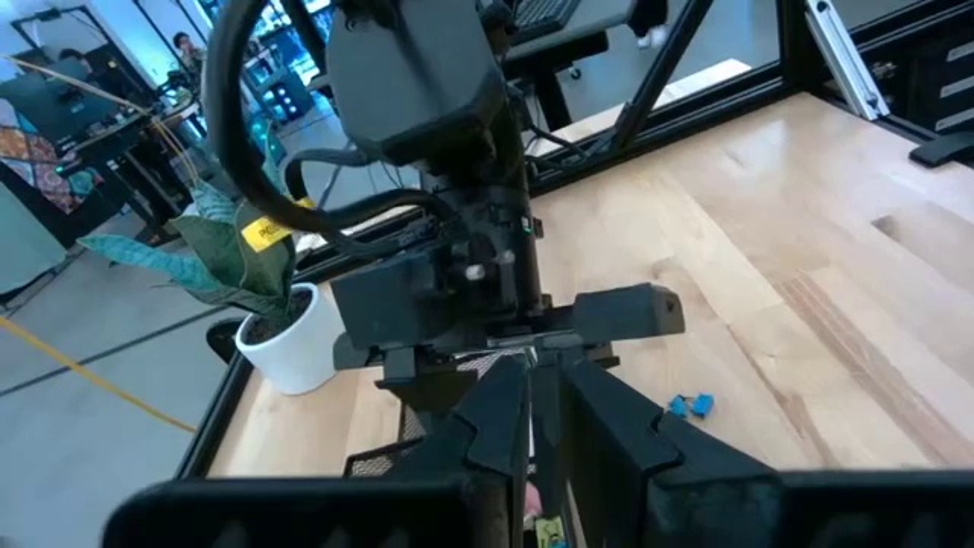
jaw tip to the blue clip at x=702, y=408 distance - 26.0 cm
